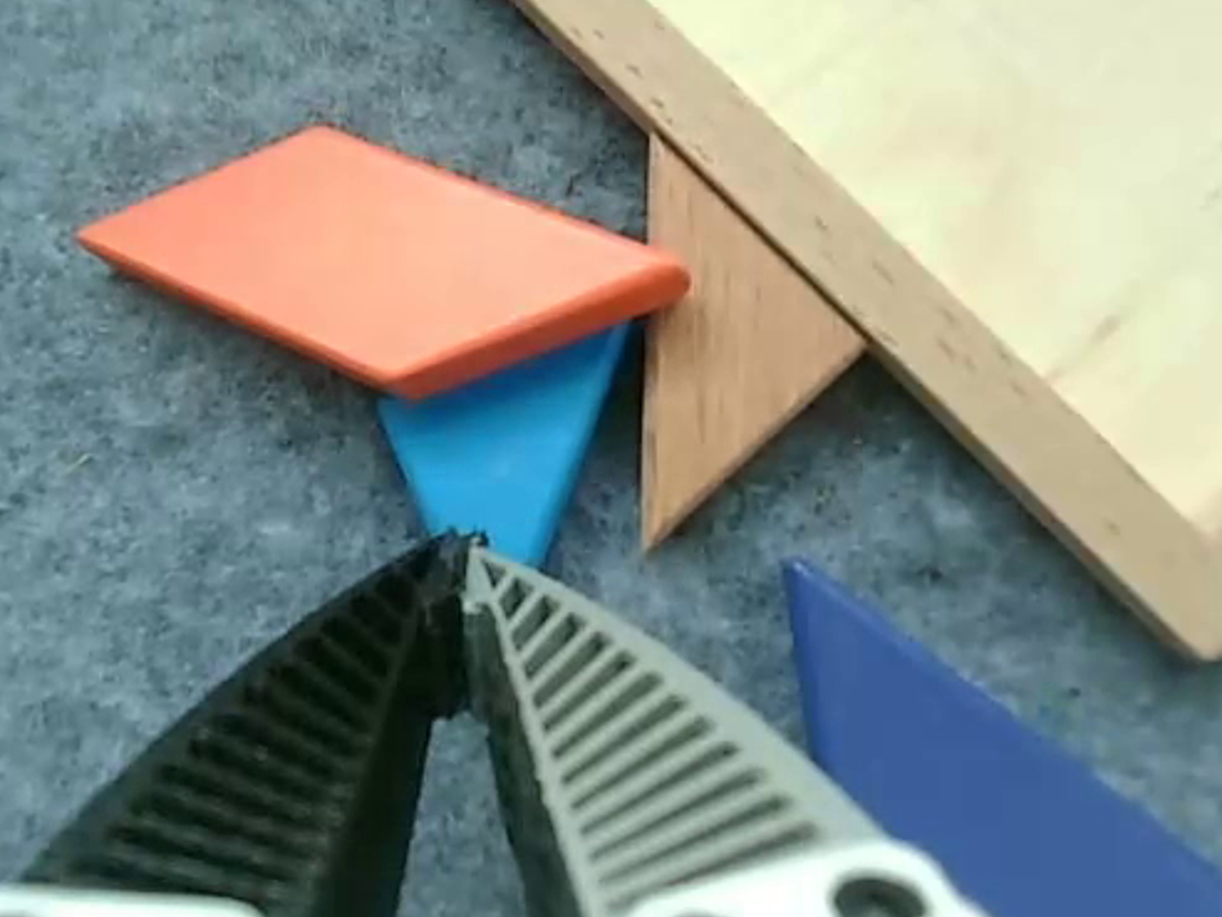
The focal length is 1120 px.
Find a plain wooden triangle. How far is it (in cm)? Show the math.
Pixel: (754, 343)
Edge pixels: (647, 343), (860, 347)
Span in the image = √((860 − 647)² + (347 − 343)²) = 213 px
True span ≈ 2.2 cm
Distance from the camera = focal length × true span / span in the image = 1120 × 2.2 / 213 = 11.6 cm
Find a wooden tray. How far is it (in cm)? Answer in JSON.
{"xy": [990, 55], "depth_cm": 12.5}
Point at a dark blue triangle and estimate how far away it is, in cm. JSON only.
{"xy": [1074, 868], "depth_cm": 10.9}
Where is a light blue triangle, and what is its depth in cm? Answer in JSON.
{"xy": [489, 452], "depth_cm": 12.6}
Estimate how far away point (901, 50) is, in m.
0.127
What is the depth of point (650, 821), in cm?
8.2
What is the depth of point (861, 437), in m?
0.127
